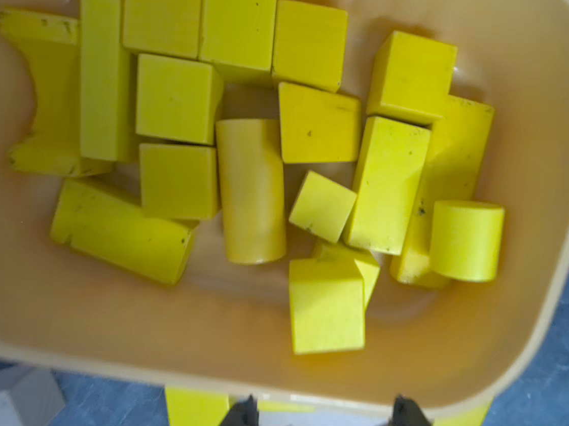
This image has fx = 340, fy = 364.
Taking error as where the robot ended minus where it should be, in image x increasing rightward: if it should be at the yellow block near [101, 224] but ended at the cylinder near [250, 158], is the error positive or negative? Positive
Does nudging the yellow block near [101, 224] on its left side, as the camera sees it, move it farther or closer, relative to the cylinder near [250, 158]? Closer
